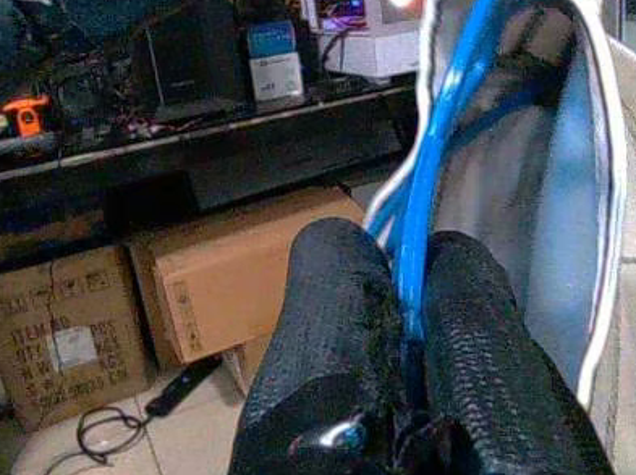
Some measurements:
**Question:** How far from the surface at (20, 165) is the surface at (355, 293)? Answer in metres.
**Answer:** Just about 1.08 m.

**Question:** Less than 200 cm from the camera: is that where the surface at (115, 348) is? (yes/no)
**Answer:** yes

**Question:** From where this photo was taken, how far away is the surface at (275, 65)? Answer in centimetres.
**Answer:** I'd estimate 127 cm.

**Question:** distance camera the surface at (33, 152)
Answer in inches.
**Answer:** Close to 42 in.

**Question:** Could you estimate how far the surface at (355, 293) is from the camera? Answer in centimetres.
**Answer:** 7 cm from the camera.

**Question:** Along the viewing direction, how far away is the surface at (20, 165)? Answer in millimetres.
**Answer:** 1033 mm from the camera.

